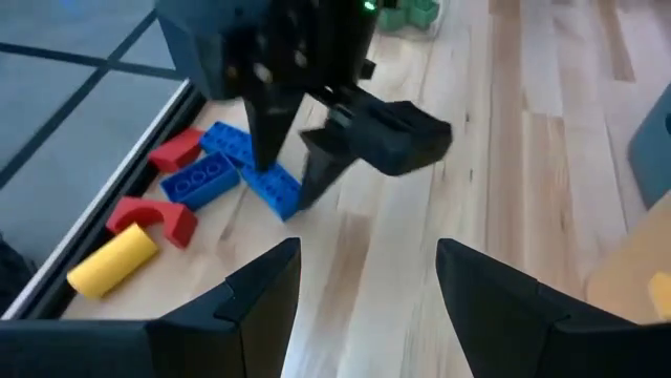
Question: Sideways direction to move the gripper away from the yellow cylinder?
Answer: right

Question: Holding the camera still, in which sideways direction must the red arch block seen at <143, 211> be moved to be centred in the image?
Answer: right

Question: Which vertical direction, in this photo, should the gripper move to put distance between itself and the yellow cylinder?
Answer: up

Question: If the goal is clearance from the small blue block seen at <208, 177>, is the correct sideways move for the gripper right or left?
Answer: right

